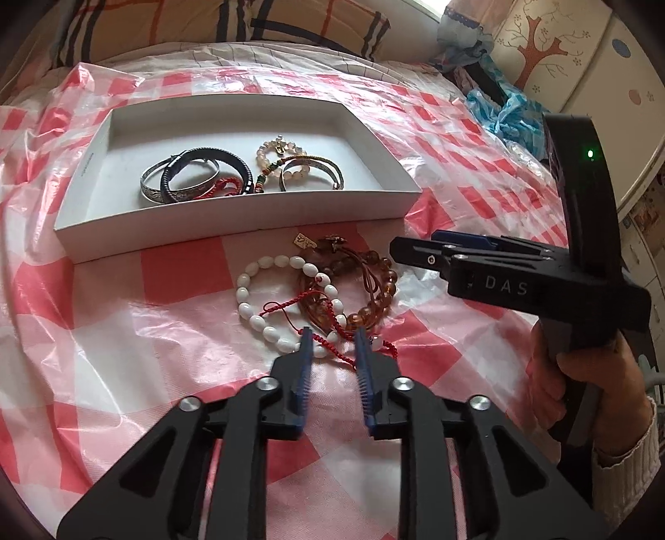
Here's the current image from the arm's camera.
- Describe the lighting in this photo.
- The scene is lit by soft indoor light, bright enough to see the objects clearly.
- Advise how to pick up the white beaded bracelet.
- Grip it gently, without pulling the cord.
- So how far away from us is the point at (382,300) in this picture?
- Around 17.8cm
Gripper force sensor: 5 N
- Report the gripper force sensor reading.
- 5 N
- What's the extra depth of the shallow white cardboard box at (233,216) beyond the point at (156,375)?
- Around 5.1cm
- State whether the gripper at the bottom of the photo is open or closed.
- The gripper is open, with a gap between its two jaws.
